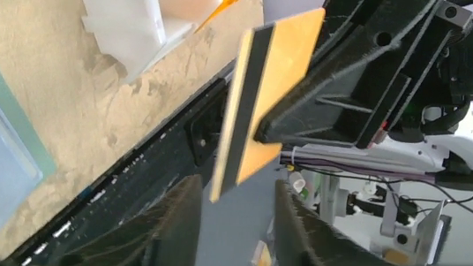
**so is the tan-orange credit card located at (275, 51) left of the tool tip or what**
no

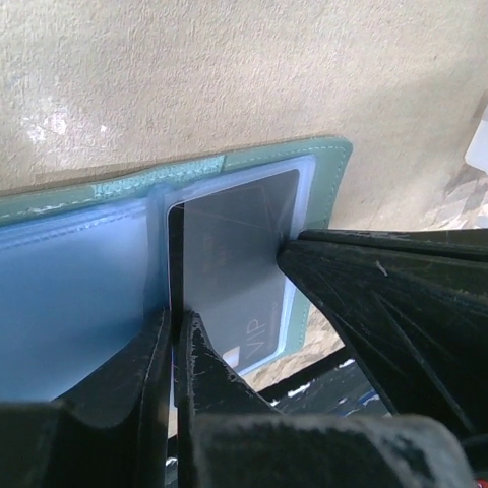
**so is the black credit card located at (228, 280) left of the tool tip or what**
no

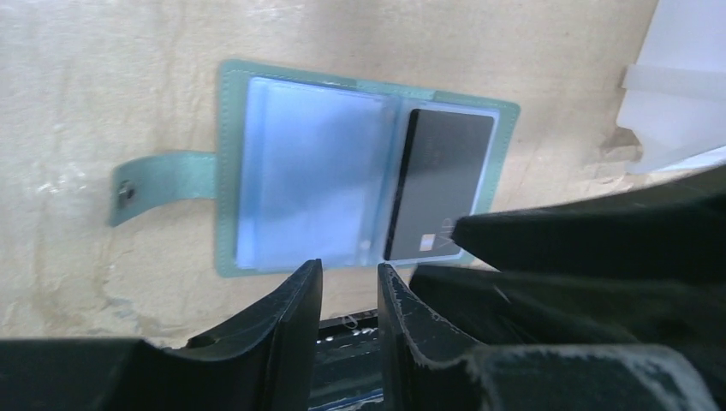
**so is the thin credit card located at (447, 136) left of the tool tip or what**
no

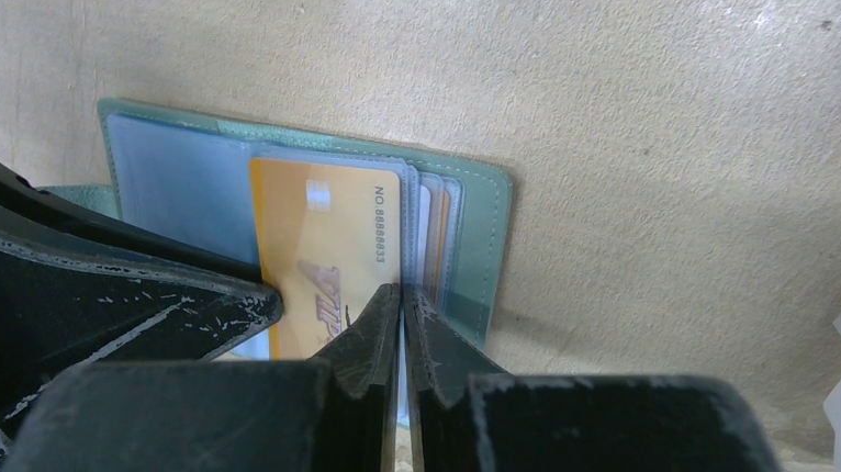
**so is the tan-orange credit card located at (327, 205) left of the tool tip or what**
yes

